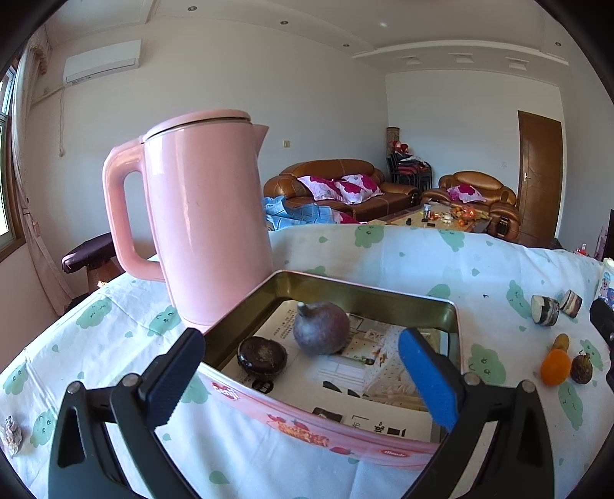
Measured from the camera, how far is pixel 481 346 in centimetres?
18.2

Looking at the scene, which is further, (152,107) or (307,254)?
(152,107)

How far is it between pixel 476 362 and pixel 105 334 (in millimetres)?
430

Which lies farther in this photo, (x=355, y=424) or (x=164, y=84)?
(x=164, y=84)

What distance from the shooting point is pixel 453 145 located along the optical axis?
3071mm

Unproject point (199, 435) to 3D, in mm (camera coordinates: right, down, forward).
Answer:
(-77, 132, 132)

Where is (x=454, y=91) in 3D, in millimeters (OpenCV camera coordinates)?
(2690, -2979, 2588)

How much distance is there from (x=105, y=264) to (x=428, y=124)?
16.218 feet

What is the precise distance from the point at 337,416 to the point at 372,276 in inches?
8.04

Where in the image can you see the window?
[4,126]

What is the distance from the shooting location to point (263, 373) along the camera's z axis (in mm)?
170

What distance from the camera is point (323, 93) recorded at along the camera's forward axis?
272.5 centimetres

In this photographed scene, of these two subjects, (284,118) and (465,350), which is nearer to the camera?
(465,350)

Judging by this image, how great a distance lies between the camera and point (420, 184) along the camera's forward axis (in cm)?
336.6

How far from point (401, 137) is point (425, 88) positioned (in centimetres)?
118.6

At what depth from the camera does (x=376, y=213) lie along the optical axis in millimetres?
2444

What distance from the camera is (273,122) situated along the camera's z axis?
2421mm

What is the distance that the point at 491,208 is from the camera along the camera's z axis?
2.340 meters
